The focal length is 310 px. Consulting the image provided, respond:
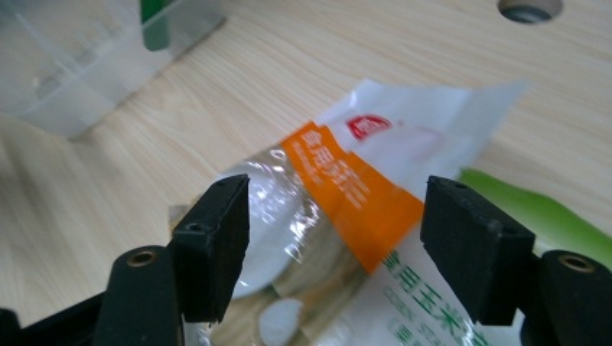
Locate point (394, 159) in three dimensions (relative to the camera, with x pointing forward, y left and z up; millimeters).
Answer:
(166, -47, 7)

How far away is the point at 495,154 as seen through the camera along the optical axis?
211 millimetres

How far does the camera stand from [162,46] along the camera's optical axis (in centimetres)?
31.0

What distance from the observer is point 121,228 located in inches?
9.79

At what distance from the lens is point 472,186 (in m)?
0.18

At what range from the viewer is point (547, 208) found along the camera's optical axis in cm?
16.8

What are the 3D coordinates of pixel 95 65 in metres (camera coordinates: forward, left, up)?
(0.272, 0.183, 0.094)

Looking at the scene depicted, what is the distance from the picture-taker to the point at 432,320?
0.14 meters

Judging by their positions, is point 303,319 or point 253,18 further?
point 253,18

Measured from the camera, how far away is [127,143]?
0.29 metres

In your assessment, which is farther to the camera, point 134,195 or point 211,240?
point 134,195

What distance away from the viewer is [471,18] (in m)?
0.27

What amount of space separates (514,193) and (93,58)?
1.446 feet

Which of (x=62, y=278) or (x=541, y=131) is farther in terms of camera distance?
(x=62, y=278)

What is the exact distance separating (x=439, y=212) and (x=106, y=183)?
282 mm

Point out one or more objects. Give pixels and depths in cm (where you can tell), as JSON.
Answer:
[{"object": "container", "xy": [93, 59]}, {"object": "packet", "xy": [361, 195], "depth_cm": 16.3}]

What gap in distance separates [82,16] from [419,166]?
0.41 metres

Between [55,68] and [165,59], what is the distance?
0.15m
